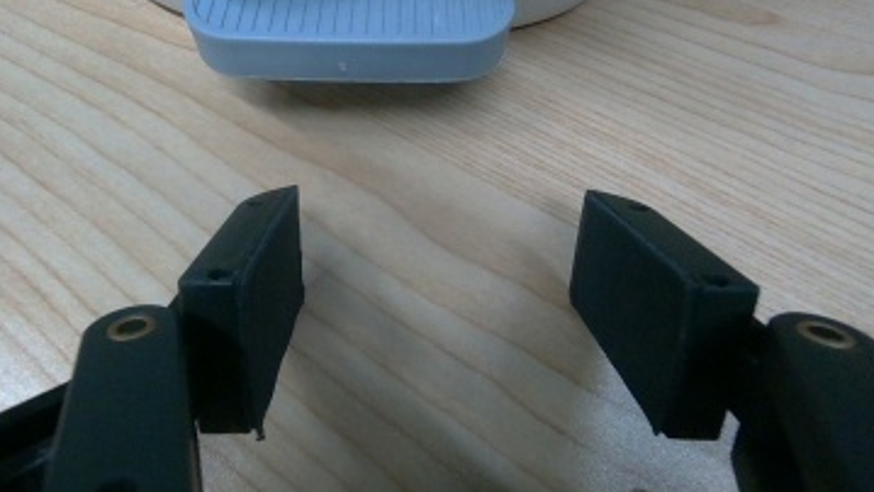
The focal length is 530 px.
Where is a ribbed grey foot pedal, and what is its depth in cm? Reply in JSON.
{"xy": [317, 6], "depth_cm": 10.8}
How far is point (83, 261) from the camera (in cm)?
11.2
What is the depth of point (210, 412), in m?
0.069
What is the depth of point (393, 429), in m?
0.096
